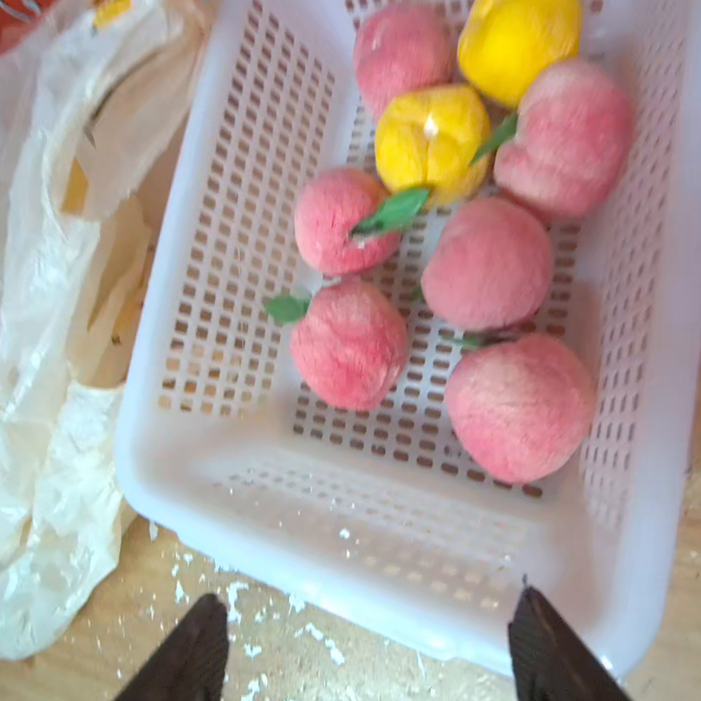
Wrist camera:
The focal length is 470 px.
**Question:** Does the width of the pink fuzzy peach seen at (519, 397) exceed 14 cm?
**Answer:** No

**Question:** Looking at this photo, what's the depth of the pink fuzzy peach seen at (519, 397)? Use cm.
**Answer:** 20.8 cm

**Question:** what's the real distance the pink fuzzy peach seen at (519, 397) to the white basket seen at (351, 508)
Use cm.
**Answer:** 10.7 cm

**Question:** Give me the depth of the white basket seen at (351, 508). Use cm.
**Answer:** 25.4 cm

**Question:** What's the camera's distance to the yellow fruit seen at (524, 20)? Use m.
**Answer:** 0.245 m

